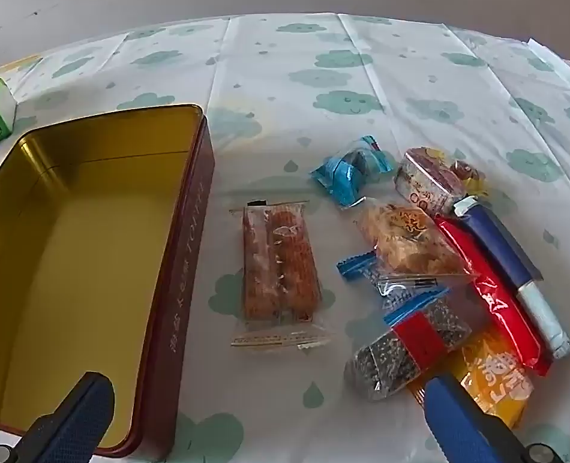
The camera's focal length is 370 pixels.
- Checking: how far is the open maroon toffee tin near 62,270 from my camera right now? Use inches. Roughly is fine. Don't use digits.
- nine inches
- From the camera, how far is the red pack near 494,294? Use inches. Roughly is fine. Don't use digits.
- seven inches
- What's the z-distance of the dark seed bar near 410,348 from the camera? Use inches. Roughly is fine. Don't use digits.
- six inches
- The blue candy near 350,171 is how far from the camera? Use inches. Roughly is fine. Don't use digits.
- ten inches
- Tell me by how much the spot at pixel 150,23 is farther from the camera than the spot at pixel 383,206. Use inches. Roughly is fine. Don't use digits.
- thirty-three inches
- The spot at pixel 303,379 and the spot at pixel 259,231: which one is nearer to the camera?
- the spot at pixel 303,379
